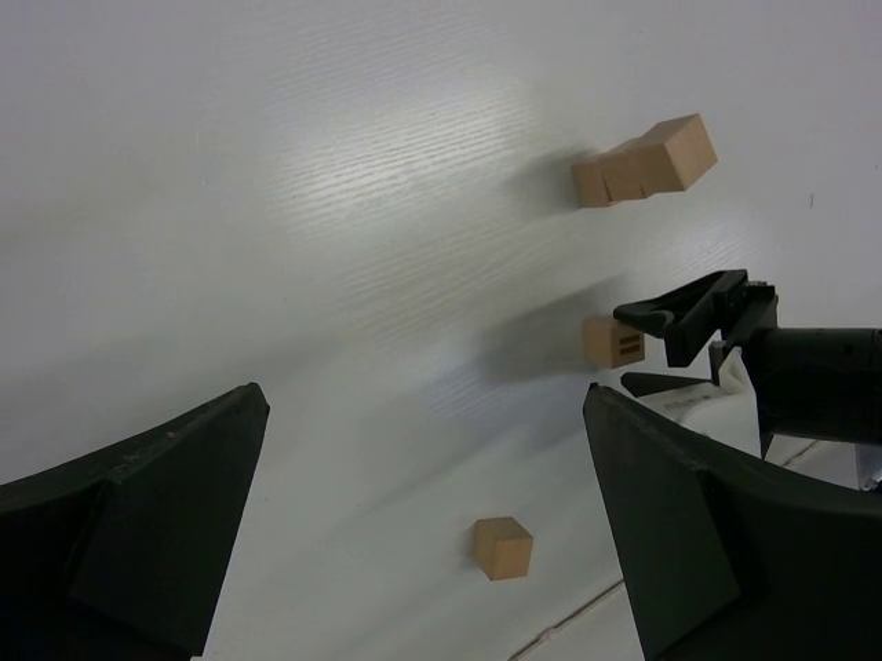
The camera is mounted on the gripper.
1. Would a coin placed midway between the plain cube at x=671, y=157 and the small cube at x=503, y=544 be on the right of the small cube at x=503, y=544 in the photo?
yes
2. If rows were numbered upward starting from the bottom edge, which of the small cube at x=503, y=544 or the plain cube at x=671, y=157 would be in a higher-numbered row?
the plain cube
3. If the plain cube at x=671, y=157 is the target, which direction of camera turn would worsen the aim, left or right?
left
